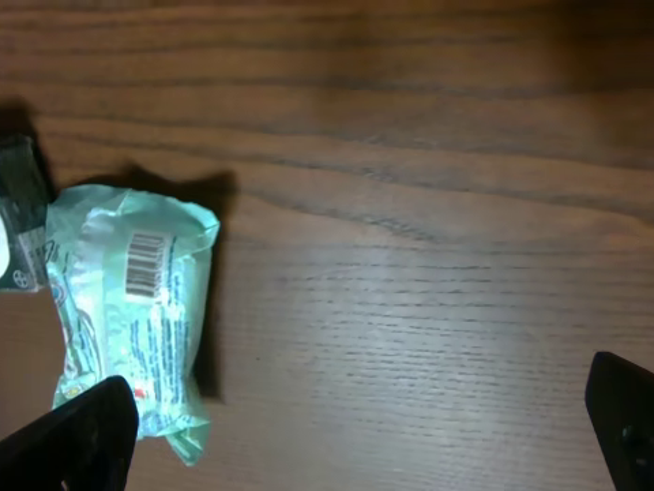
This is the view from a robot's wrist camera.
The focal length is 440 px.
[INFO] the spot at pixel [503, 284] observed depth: 16.2 cm
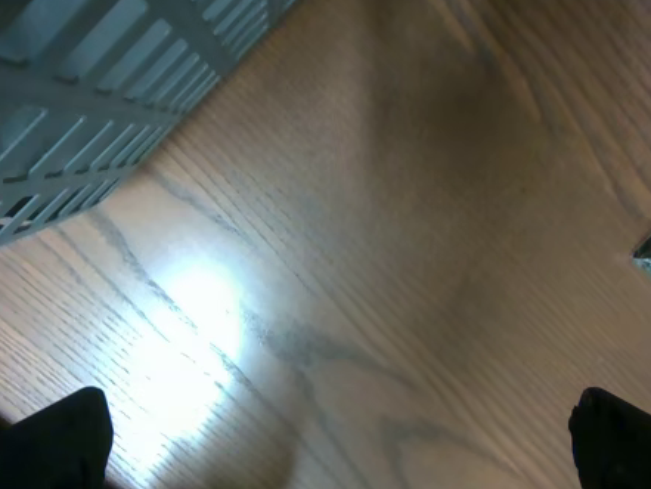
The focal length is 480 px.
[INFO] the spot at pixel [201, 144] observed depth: 29.9 cm
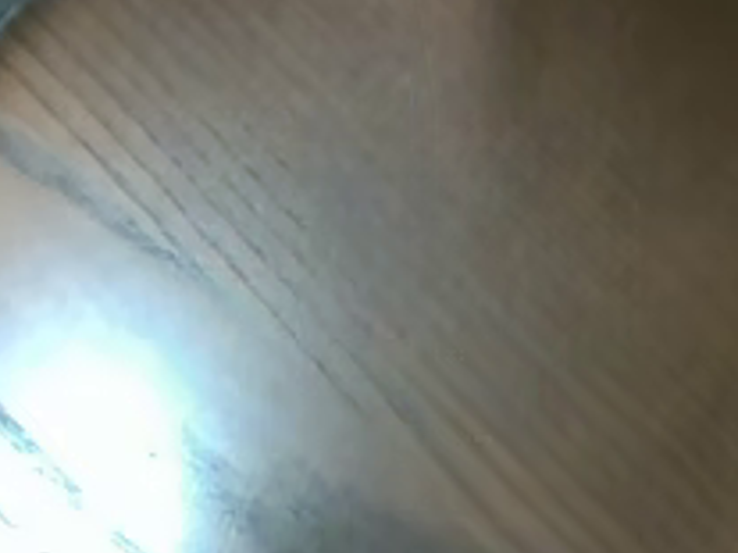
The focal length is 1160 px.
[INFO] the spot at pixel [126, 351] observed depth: 31.2 cm
